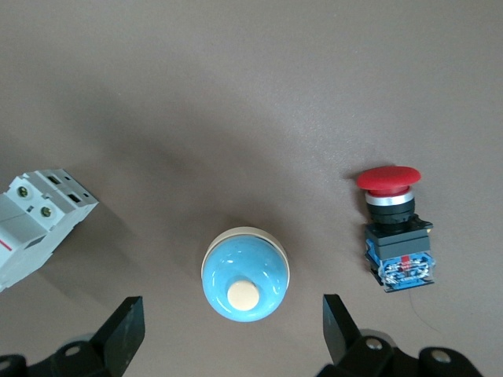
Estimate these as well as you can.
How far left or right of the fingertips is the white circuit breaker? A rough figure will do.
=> Left: 11 centimetres.
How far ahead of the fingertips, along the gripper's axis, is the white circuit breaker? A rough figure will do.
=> Approx. 2 centimetres.
